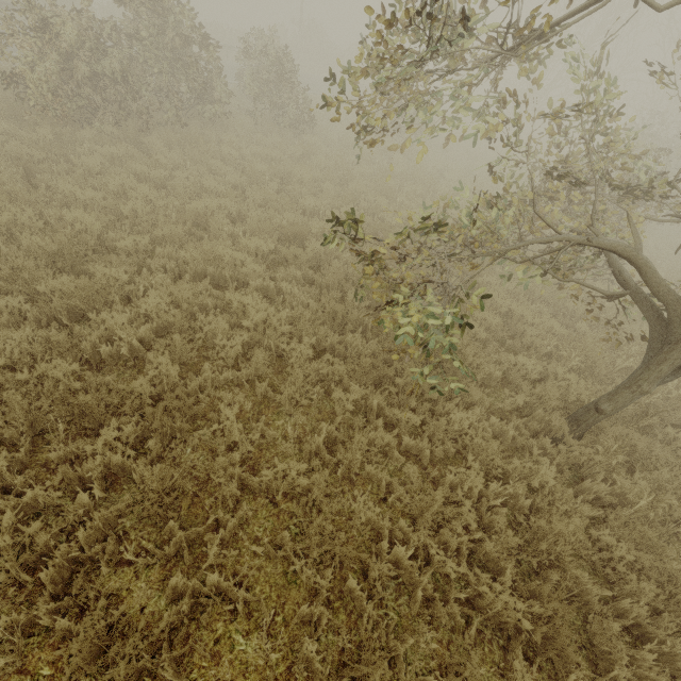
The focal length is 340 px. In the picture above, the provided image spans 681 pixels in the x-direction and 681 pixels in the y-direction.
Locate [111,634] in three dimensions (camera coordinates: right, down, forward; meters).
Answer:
(-1.79, 2.30, 2.66)

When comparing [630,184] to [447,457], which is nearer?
[447,457]

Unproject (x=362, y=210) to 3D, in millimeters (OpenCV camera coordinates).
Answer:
(606, -3622, 9461)

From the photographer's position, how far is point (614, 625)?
3.20m

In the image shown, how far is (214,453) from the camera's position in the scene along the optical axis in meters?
3.99

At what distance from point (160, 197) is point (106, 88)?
16.9 feet

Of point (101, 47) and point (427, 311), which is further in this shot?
point (101, 47)

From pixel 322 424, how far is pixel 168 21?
1316cm

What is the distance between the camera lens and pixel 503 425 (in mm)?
4949

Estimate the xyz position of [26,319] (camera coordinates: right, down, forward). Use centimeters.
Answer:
(-443, -29, 479)

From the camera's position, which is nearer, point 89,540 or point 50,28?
point 89,540

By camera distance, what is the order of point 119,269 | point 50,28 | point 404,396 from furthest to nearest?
point 50,28 → point 119,269 → point 404,396

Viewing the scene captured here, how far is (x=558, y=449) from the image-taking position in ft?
15.5

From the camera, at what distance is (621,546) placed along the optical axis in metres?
4.01

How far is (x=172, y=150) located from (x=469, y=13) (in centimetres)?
888

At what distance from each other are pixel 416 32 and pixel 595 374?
6.20 metres

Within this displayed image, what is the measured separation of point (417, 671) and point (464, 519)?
1391 mm

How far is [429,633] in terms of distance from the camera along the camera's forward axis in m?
3.05

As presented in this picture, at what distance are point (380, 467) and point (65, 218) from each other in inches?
273

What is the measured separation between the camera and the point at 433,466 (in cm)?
449

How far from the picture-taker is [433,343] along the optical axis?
302 centimetres

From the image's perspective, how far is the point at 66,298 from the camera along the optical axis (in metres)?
4.62

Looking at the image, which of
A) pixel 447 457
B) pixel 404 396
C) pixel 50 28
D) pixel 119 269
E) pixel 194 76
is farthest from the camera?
pixel 194 76
